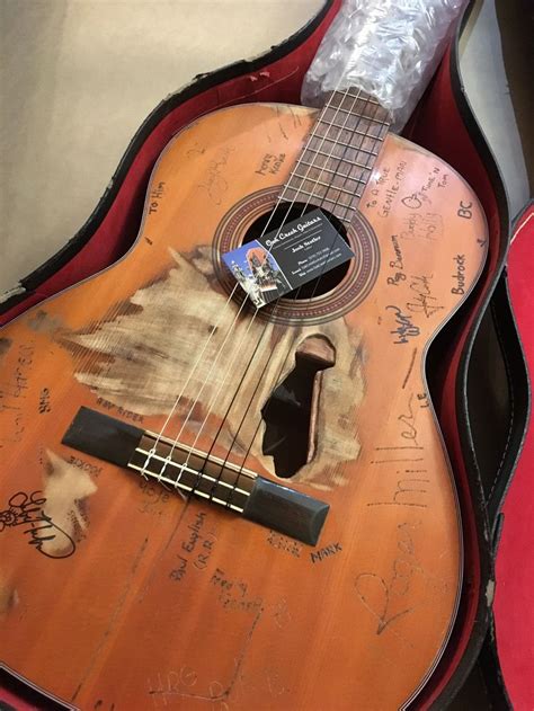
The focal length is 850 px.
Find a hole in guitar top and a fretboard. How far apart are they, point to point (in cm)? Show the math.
Hole in guitar top: at (296, 408), depth: about 62.7 cm
Fretboard: at (339, 153), depth: about 69.0 cm
Difference in the image plane: about 20.6 cm
Depth difference = 69.0 - 62.7 = 6.3 cm
Total distance = sqrt(difference in the image plane^2 + depth difference^2) = sqrt(20.6^2 + 6.3^2) = 21.5 cm
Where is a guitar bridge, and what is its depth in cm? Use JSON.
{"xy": [197, 474], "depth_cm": 55.7}
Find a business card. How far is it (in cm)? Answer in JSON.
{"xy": [287, 257], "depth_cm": 63.8}
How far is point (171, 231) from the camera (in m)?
0.645
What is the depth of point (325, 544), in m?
0.549
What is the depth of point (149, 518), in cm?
54.6
